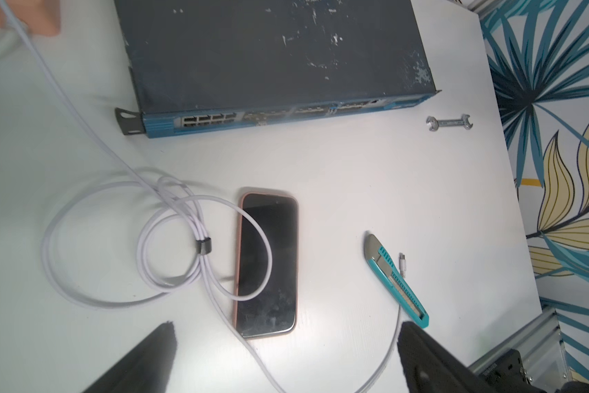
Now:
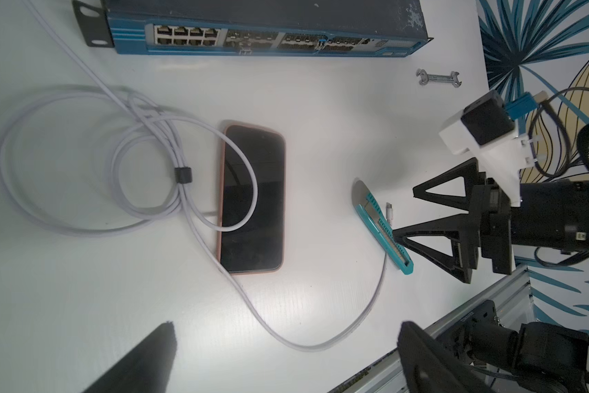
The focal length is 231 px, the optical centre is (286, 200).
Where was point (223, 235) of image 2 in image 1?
[238, 302]
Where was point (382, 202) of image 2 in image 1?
[395, 253]
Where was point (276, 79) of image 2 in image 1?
[289, 144]
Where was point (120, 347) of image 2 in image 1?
out of view
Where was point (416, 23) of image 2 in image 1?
[423, 78]
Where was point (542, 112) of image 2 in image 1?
[560, 151]
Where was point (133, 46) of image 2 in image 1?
[163, 132]
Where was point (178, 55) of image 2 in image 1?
[202, 133]
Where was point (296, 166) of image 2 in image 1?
[309, 225]
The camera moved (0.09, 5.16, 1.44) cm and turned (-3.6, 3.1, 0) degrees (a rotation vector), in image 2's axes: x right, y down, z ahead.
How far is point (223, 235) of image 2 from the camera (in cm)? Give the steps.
Same point in image 1: (238, 302)
Lens distortion: small, but non-square pixels can throw off triangulation
Depth ~ 23.3 cm
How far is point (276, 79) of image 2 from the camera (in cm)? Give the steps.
Same point in image 1: (289, 144)
Lens distortion: small, but non-square pixels can throw off triangulation
Depth ~ 28.9 cm
